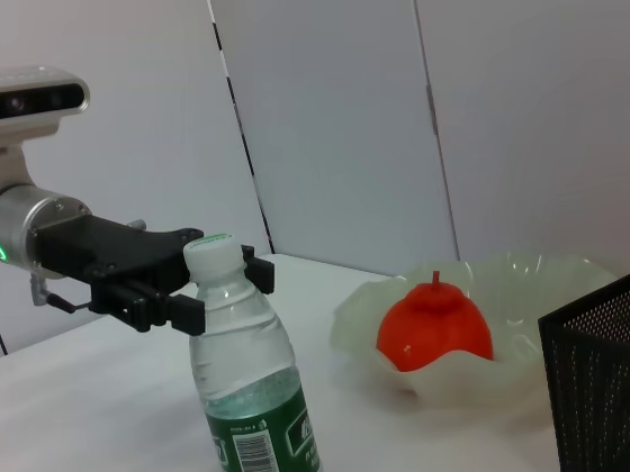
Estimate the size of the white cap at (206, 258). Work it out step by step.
Physical span ≈ 3.1 cm
Opposite edges: (187, 264), (241, 248)
Apparent span = sqrt((241 - 187)^2 + (264 - 248)^2) = 56 px
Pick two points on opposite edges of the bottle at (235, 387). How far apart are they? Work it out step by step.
Physical span ≈ 5.7 cm
Opposite edges: (201, 396), (298, 372)
Apparent span = sqrt((298 - 201)^2 + (396 - 372)^2) = 100 px
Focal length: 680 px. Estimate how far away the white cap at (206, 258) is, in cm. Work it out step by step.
Depth = focal length * physical span / apparent span = 680 * 3.1 / 56 = 37.6 cm
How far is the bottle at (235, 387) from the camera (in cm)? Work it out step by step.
Depth = focal length * physical span / apparent span = 680 * 5.7 / 100 = 38.8 cm
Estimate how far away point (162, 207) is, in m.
0.967
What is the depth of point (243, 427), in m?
0.381
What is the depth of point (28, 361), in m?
0.837
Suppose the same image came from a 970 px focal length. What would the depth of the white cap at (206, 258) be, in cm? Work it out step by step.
Depth = focal length * physical span / apparent span = 970 * 3.1 / 56 = 53.7 cm
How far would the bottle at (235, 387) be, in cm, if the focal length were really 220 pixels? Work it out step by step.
Depth = focal length * physical span / apparent span = 220 * 5.7 / 100 = 12.5 cm
